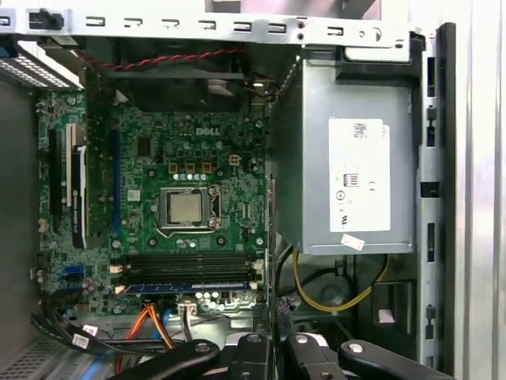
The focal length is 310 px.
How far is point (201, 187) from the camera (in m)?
0.34
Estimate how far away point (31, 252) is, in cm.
32.3
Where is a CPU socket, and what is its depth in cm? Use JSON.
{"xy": [186, 209], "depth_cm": 34.2}
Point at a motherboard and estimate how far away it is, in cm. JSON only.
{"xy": [153, 195], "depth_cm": 34.4}
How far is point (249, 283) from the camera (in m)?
0.34
